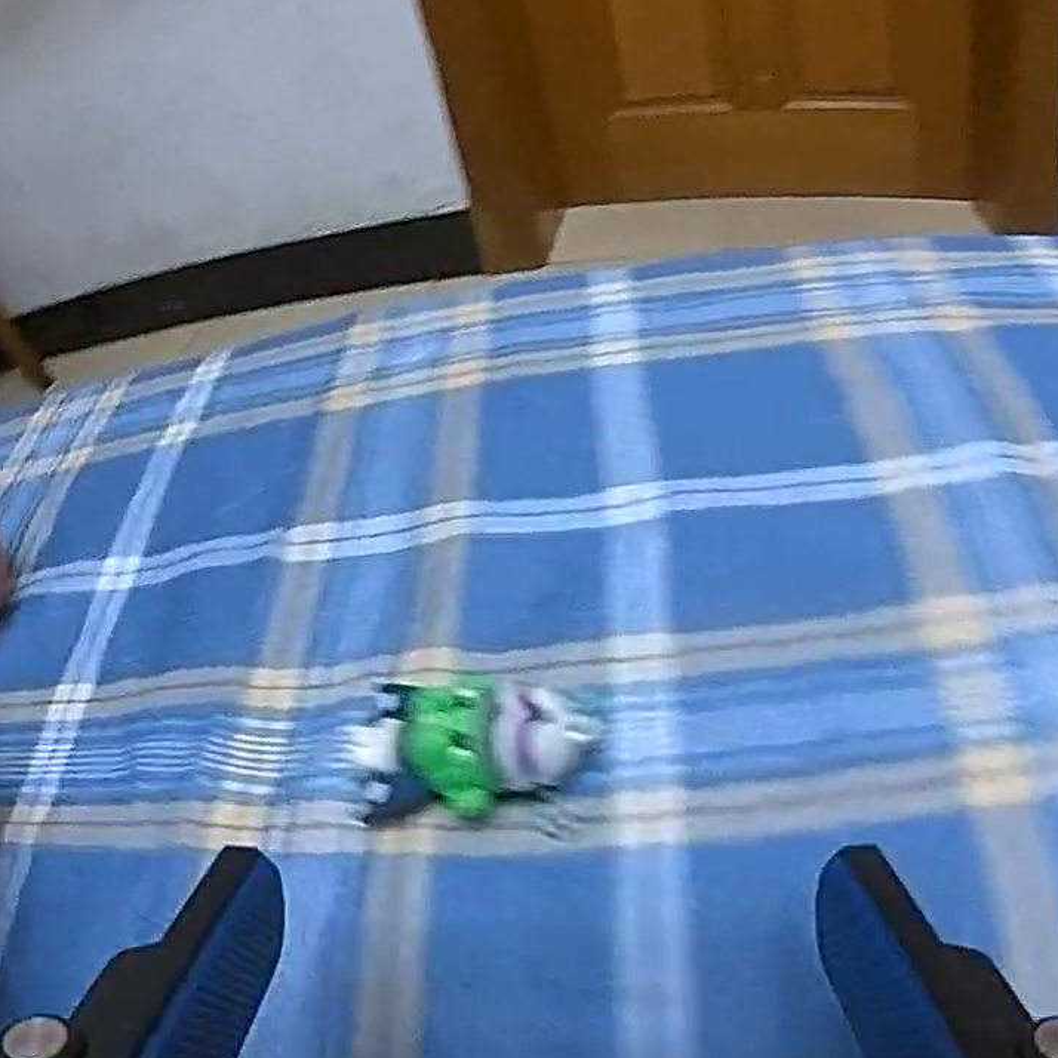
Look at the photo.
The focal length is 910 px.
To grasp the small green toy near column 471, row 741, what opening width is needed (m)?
0.027

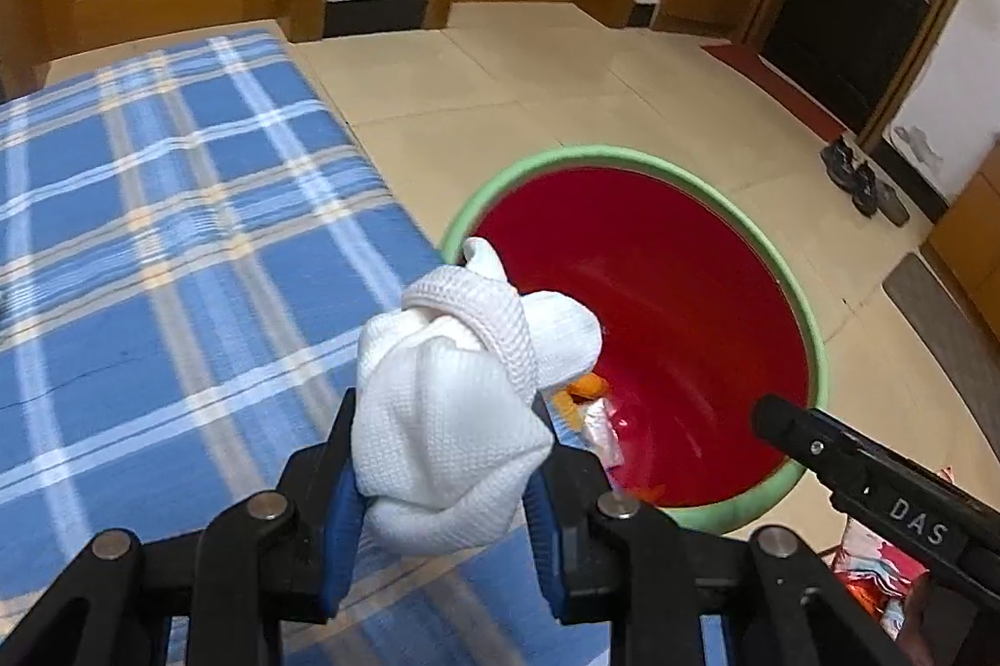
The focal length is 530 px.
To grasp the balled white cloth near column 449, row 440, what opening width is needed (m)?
0.041

